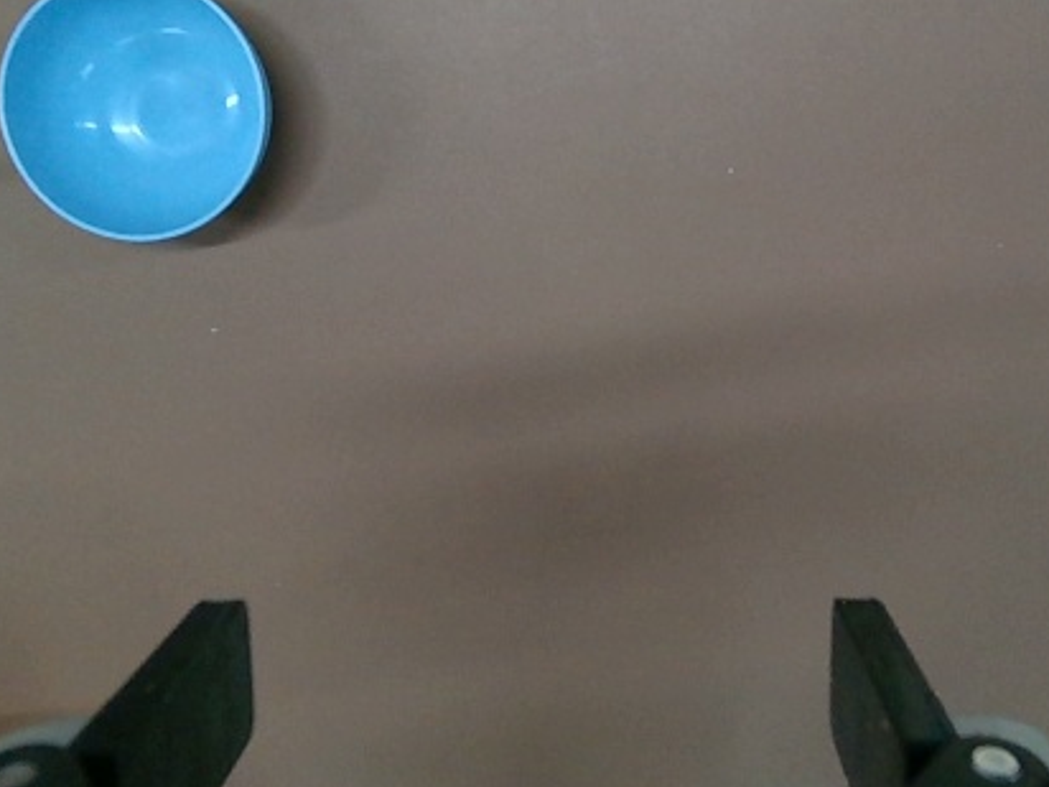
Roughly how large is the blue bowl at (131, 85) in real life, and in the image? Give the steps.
Physical span: about 13.2 cm
Edge pixels: (33, 7), (229, 203)
Span in the image = sqrt((229 - 33)^2 + (203 - 7)^2) = 277 px
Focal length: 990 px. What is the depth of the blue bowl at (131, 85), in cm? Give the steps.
Distance = focal length * physical span / span in the image = 990 * 13.2 / 277 = 47.2 cm
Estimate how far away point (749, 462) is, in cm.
56.0
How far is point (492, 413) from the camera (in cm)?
55.9
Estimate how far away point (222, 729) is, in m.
0.140
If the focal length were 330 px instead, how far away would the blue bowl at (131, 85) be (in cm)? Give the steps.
Distance = focal length * physical span / span in the image = 330 * 13.2 / 277 = 15.7 cm
